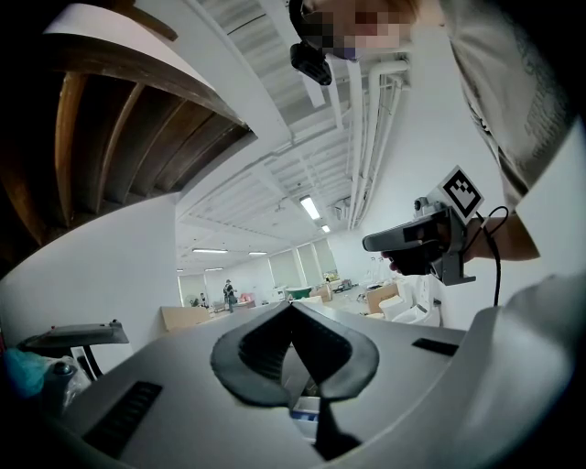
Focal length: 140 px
range to point (343, 110): 1.01 m
point (164, 229) camera depth: 1.24 m
point (386, 174) depth (from camera): 1.85 m
point (357, 302) distance to camera: 3.59 m
farther one between point (250, 228) and point (349, 159): Point (250, 228)
